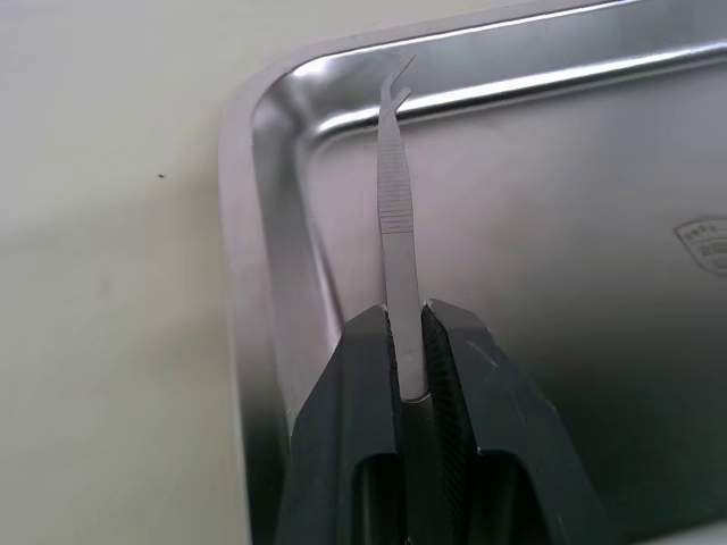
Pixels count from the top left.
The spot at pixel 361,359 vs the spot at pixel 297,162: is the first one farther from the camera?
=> No.
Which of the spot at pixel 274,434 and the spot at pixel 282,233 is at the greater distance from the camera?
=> The spot at pixel 282,233.
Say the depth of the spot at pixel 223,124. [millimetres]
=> 141 millimetres.
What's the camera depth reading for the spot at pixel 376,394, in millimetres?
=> 66 millimetres.
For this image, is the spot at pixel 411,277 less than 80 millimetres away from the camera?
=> No.
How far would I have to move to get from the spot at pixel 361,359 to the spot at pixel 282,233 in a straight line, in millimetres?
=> 61 millimetres.
